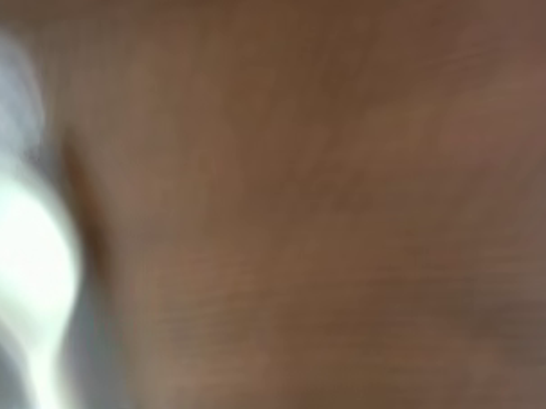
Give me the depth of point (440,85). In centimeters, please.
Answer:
14.4 centimeters
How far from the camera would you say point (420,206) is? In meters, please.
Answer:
0.151 meters
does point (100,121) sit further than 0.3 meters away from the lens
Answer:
Nope
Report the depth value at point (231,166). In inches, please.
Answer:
5.9 inches
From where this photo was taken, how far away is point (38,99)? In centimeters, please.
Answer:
15.0 centimeters
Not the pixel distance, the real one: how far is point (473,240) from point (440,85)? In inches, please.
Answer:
1.5 inches
